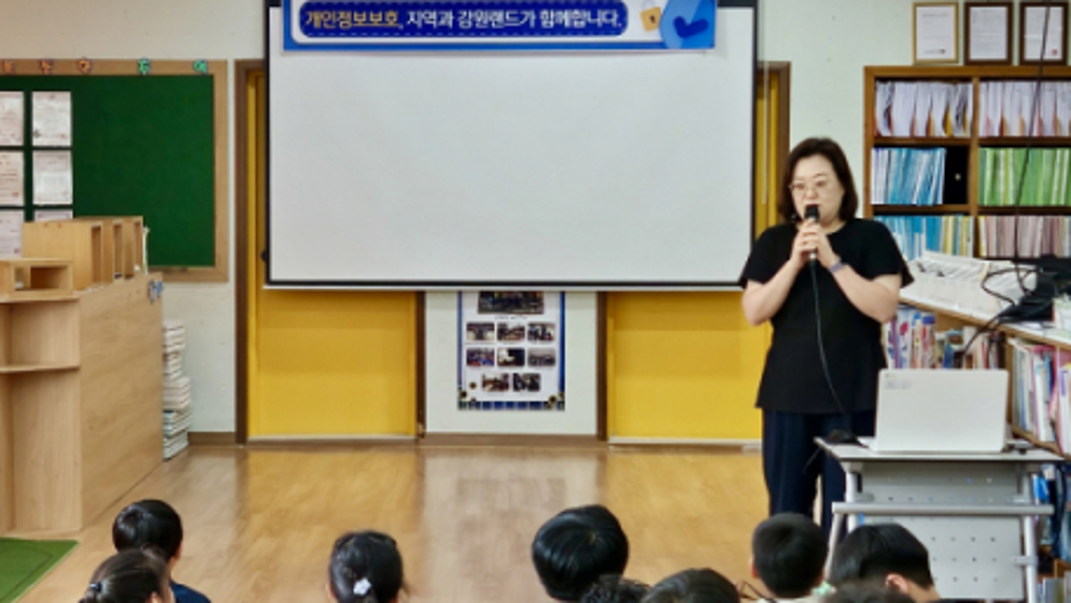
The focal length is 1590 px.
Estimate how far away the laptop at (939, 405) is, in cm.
408.6
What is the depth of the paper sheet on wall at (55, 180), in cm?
871.9
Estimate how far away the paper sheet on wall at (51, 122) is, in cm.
868.0
